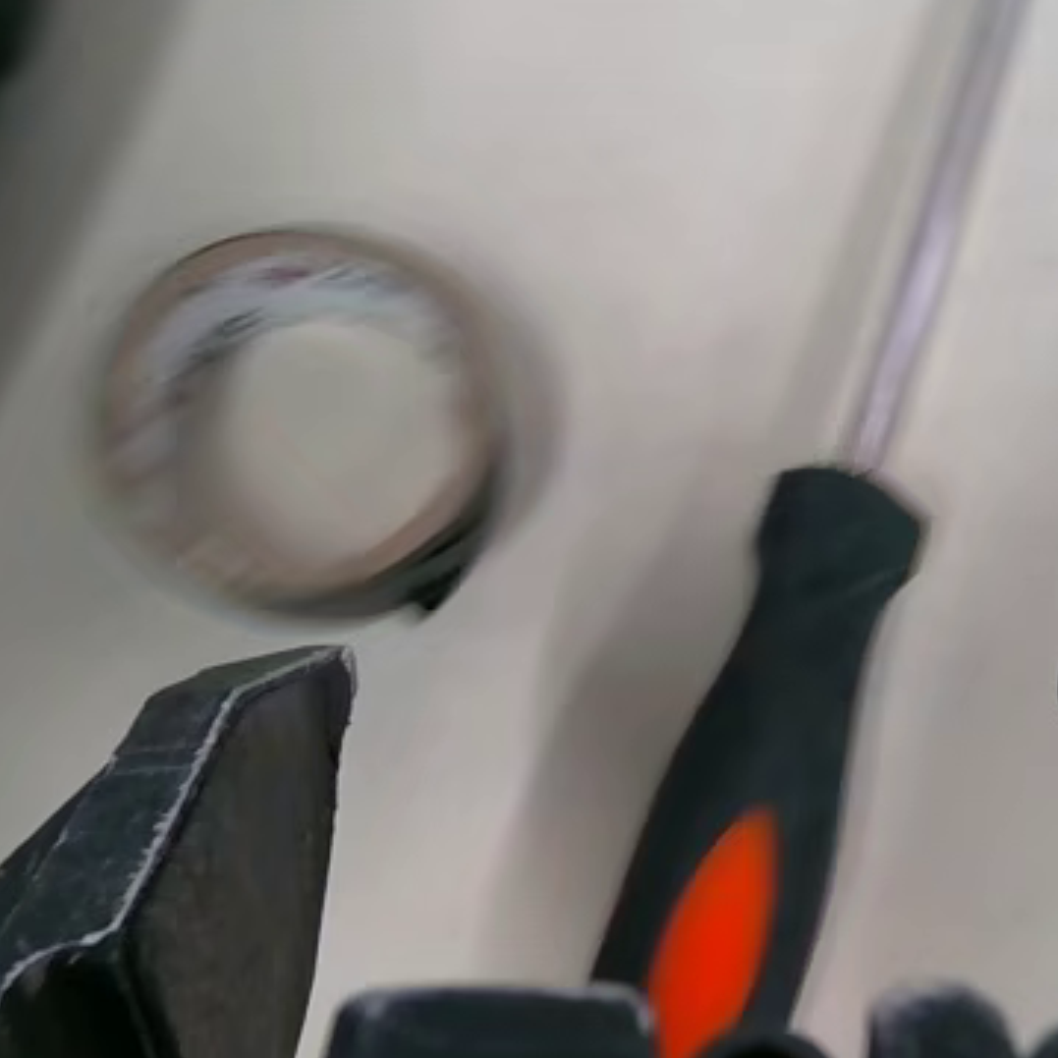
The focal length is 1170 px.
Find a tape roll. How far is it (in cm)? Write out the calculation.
Location: (251, 287)
Edges: (283, 612), (326, 231)
Size in pixels = √((326 - 283)² + (612 - 231)²) = 383 px
True size ≈ 4.7 cm
Depth = focal length × true size / size in pixels = 1170 × 4.7 / 383 = 14.4 cm
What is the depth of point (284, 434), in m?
0.14
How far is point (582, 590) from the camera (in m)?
0.14
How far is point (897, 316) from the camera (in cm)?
14.8
